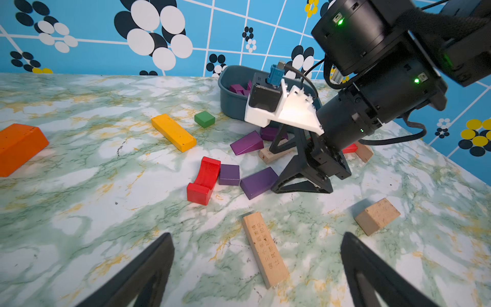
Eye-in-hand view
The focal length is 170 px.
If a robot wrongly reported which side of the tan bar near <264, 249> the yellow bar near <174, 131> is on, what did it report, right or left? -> Right
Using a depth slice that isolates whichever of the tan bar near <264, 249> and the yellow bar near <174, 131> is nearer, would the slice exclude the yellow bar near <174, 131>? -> Yes
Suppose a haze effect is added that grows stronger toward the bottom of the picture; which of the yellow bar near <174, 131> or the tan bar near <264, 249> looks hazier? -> The tan bar
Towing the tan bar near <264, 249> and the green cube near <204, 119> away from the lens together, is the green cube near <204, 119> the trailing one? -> No
